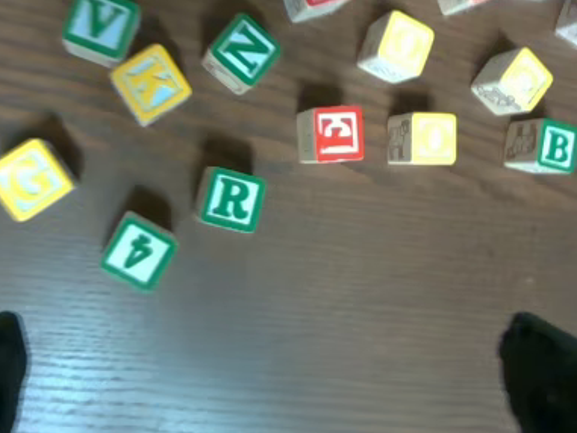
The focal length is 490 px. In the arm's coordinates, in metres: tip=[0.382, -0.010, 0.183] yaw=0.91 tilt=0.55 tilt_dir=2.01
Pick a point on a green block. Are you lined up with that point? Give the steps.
Green block: pixel (143, 244)
Where the gripper would land: (172, 243)
Offset right in the picture: about -0.015 m
Offset up in the picture: about 0.000 m
Picture right, in the arm's axes = (cos(yaw), sin(yaw)) = (cos(0.91), sin(0.91)) = (0.614, 0.790)
Picture up, in the arm's axes = (-sin(yaw), cos(yaw)) = (-0.790, 0.614)
Move = offset right * picture right + offset up * picture up = -0.015 * (0.614, 0.790) + 0.000 * (-0.790, 0.614) = (-0.009, -0.012) m
New position = tip + move = (0.382, -0.010) + (-0.009, -0.012) = (0.373, -0.022) m
Distance to move = sqrt((-0.009)^2 + (-0.012)^2) = 0.015 m
Lined up (within 0.02 m)? 0.015 < 0.02, so yes
